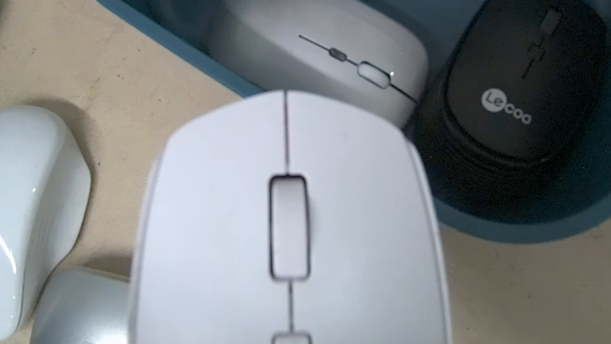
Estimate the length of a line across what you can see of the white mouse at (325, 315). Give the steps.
Actual size ≈ 5.2 cm
Edge pixels: (129, 315), (448, 315)
Size in pixels = 448 − 129 = 319 px
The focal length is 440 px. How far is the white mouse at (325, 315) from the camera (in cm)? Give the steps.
Depth = focal length × actual size ÷ size in pixels = 440 × 5.2 ÷ 319 = 7.2 cm
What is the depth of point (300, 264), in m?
0.071
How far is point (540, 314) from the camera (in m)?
0.195
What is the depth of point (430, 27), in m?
0.224
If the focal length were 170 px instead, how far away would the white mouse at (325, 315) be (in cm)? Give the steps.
Depth = focal length × actual size ÷ size in pixels = 170 × 5.2 ÷ 319 = 2.8 cm
